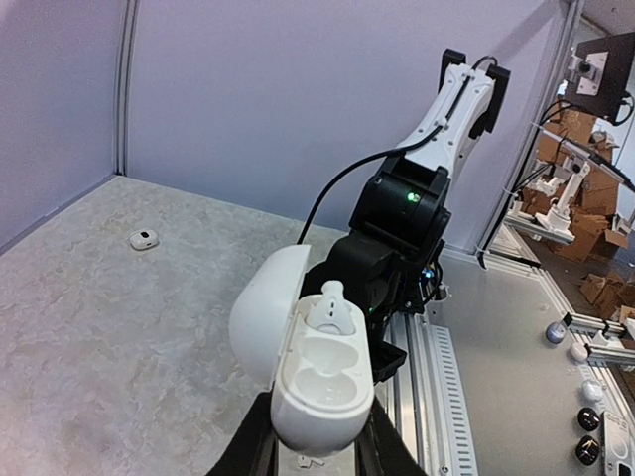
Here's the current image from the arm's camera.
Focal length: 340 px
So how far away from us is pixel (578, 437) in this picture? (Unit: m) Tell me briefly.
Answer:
Roughly 0.37m.
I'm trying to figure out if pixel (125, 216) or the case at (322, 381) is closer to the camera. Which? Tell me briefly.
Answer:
the case at (322, 381)
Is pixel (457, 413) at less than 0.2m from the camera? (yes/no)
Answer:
No
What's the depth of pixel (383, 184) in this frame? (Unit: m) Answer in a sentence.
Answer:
It's 0.30m away.
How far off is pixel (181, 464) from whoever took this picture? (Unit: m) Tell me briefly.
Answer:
About 0.28m.
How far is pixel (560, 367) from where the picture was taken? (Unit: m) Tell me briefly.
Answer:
About 0.52m from the camera.
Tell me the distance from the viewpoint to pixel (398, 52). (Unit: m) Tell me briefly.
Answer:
Approximately 0.65m.
